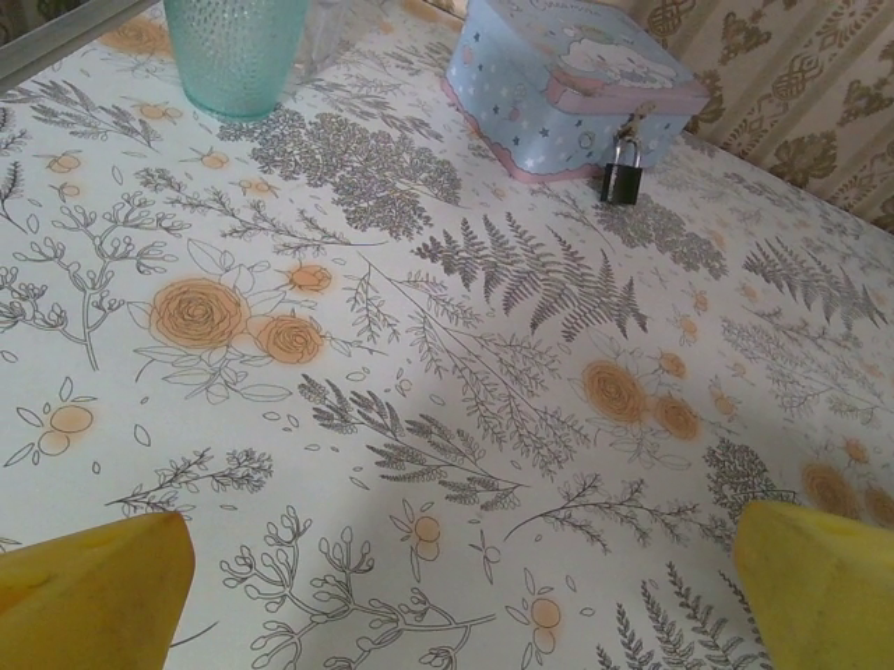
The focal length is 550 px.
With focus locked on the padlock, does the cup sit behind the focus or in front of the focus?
in front of the focus
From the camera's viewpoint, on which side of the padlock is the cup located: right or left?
left
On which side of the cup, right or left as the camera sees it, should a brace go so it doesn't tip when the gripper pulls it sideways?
right
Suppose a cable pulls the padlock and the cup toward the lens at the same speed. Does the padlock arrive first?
no
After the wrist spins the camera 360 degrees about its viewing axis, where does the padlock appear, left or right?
right
